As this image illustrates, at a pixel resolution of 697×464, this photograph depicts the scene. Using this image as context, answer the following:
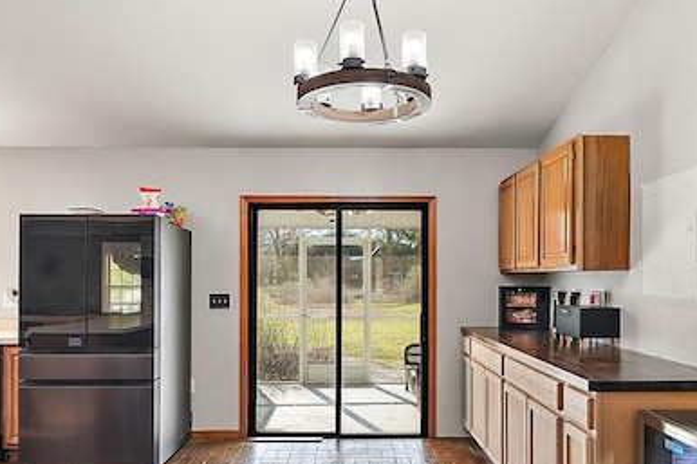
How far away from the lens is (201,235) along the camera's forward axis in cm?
538

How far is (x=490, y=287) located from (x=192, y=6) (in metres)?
3.13

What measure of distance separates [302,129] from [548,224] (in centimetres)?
200

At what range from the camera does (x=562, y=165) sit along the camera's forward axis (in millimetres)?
3738

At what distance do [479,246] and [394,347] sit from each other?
109 centimetres

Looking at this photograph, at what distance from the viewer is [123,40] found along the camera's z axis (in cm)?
396

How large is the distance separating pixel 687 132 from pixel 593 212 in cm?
64

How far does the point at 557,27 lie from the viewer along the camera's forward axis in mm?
3848

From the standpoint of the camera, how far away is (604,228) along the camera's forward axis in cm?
356

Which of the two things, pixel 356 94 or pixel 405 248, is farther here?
pixel 405 248

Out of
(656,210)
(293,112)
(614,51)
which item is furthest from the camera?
(293,112)

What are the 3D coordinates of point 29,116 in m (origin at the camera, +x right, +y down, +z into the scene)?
(-2.31, -0.83, 4.86)

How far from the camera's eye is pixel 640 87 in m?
3.57

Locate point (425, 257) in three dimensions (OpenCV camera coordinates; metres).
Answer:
(0.64, 0.21, 5.48)

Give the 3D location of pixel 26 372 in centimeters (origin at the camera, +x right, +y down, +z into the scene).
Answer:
(-216, 95, 440)

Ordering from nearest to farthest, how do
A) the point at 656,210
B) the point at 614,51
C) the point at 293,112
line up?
the point at 656,210 → the point at 614,51 → the point at 293,112

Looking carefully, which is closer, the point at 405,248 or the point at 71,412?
the point at 71,412

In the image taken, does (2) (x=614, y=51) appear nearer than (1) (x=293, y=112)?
Yes

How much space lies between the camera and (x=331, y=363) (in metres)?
5.42

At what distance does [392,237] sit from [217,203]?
1.46 meters

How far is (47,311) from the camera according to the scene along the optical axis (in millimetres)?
4427

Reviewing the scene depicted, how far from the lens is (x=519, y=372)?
3658 mm

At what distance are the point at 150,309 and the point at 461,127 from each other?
262cm
